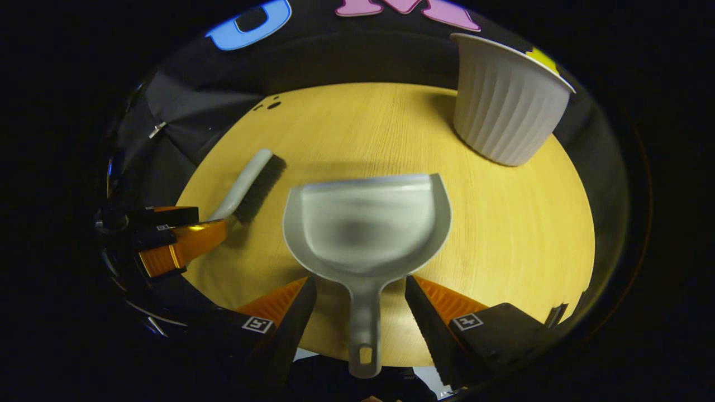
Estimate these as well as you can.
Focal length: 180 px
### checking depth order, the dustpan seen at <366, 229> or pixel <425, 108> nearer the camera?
Of pixel <425, 108> and the dustpan seen at <366, 229>, the one nearer the lens is the dustpan seen at <366, 229>.

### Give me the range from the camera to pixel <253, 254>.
The estimated depth of pixel <253, 254> from the camera is 0.22m.

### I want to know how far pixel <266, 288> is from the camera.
The depth of pixel <266, 288> is 0.19m.

